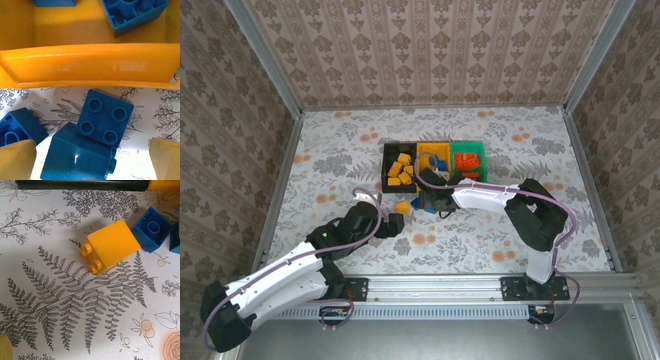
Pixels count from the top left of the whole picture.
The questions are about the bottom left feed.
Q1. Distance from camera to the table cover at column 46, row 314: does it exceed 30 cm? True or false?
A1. False

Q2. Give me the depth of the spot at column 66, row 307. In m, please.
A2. From the lens, the spot at column 66, row 307 is about 0.195 m away.

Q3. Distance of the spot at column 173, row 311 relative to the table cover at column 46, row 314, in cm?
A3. The distance of the table cover at column 46, row 314 from the spot at column 173, row 311 is about 12.3 cm.

